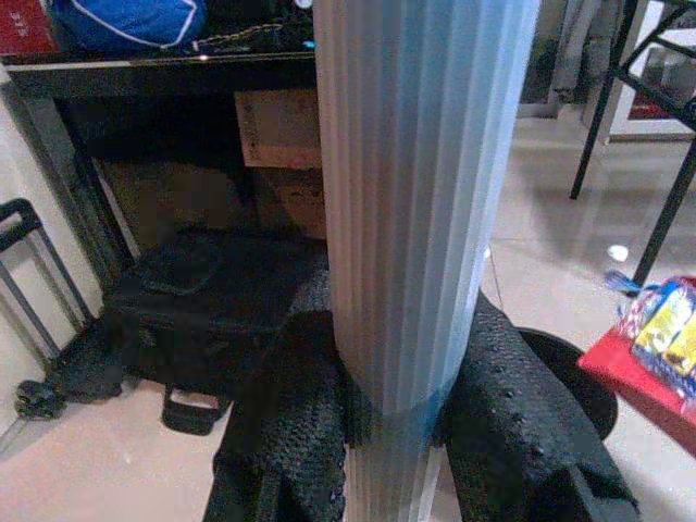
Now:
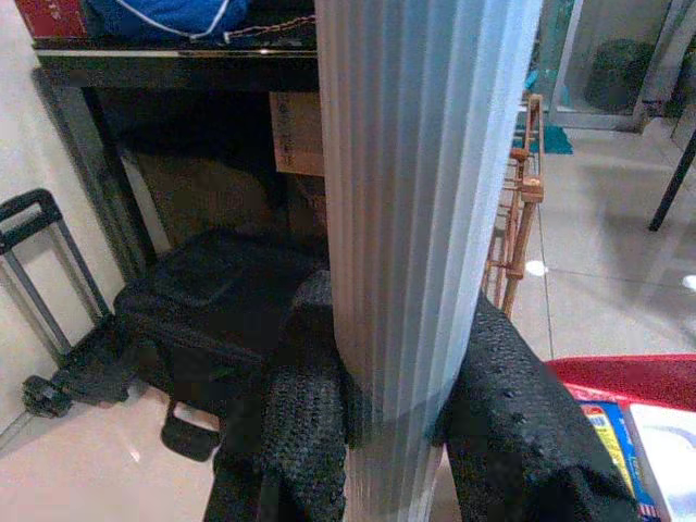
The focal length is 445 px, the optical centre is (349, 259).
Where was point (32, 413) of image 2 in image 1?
[26, 419]
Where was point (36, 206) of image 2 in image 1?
[16, 215]
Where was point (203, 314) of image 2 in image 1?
[192, 300]
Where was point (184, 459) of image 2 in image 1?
[186, 436]
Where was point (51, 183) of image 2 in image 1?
[25, 193]
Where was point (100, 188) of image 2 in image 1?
[73, 195]
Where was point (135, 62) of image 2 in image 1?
[107, 72]
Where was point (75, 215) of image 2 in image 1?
[50, 224]
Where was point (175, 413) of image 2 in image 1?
[172, 398]
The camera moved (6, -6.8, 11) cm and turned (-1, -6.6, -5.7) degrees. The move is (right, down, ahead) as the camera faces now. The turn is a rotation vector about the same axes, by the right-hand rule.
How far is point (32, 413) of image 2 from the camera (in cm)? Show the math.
Match in image 1: (26, 419)
Lens distortion: small
Corrected for the turn = (26, 419) rotated by (1, 6.6, 5.7) degrees = (88, 371)
Parallax in x = 88 - 32 = 56 px
Pixels from centre = 88 - 349 = -261 px
Depth = (focal length · move right - pixels from centre · move ahead) / parallax = (445 · 6 - (-261) · 11) / 56 = (2670 - (-2871)) / 56 = 5541 / 56 = 98.9 cm
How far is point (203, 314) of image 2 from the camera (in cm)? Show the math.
Match in image 1: (192, 300)
Lens distortion: small
Corrected for the turn = (192, 300) rotated by (1, 6.6, 5.7) degrees = (245, 278)
Parallax in x = 245 - 203 = 42 px
Pixels from centre = 245 - 349 = -104 px
Depth = (focal length · move right - pixels from centre · move ahead) / parallax = (445 · 6 - (-104) · 11) / 42 = (2670 - (-1144)) / 42 = 3814 / 42 = 90.8 cm
